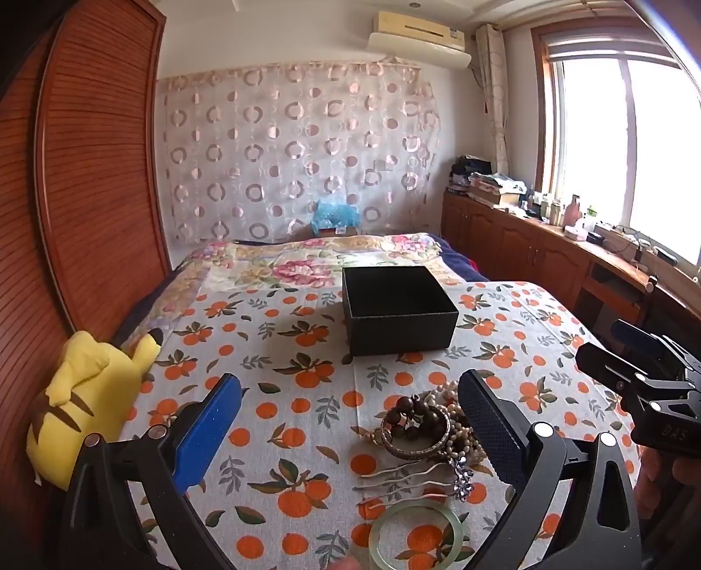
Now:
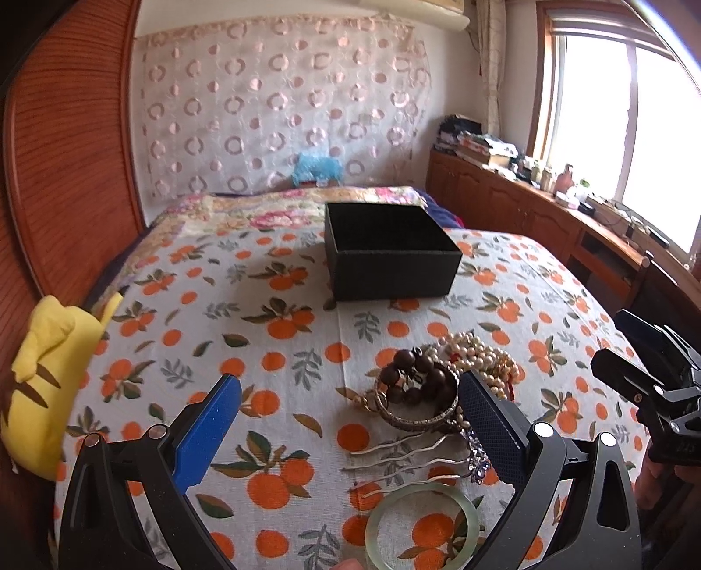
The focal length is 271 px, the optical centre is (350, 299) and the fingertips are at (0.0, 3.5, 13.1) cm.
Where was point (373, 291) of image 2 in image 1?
[383, 347]
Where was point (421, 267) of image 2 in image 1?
[424, 326]
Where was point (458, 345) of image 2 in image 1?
[454, 391]
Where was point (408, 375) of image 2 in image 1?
[409, 416]
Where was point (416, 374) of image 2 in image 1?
[415, 415]
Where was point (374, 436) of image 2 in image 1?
[380, 463]
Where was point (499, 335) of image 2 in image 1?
[493, 380]
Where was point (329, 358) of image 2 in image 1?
[346, 403]
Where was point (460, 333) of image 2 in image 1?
[455, 380]
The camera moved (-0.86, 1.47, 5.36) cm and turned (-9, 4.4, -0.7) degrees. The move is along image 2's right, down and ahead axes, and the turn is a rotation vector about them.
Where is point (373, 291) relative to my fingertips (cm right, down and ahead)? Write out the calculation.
In image 1: (383, 347)
Lens distortion: too large to triangulate
Depth by eye ≈ 26.2 cm
Right of the camera = (x - centre x) × depth / focal length = (373 - 350) × 26.2 / 271 = 2.2 cm
Down from the camera = (y - centre y) × depth / focal length = (291 - 299) × 26.2 / 271 = -0.8 cm
Offset = (right, down, depth) - fingertips = (2.2, -0.8, 26.2) - (0.0, 3.5, 13.1) = (2.2, -4.3, 13.1) cm
Between the fingers? no
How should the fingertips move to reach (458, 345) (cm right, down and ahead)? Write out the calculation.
In image 1: (454, 391)
Lens distortion: too large to triangulate
Depth by eye ≈ 22.2 cm
Right of the camera ≈ 9.5 cm
Down from the camera ≈ 4.1 cm
Offset = (right, down, depth) - fingertips = (9.5, 4.1, 22.2) - (0.0, 3.5, 13.1) = (9.5, 0.6, 9.1) cm
Between the fingers? no
